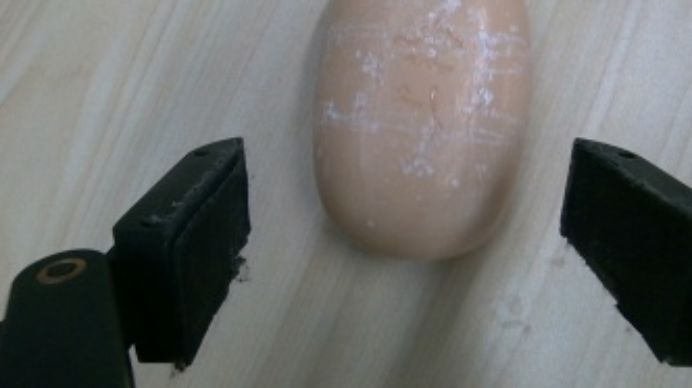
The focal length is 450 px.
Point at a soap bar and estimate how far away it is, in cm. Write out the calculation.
Location: (422, 92)
Edge pixels: (318, 84), (525, 107)
Size in pixels = sqrt((525 - 318)^2 + (107 - 84)^2) = 208 px
Real size: about 5.5 cm
Depth = focal length * real size / size in pixels = 450 * 5.5 / 208 = 11.9 cm
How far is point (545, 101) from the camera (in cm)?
14.0
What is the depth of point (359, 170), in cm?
11.6
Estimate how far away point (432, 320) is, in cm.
13.5
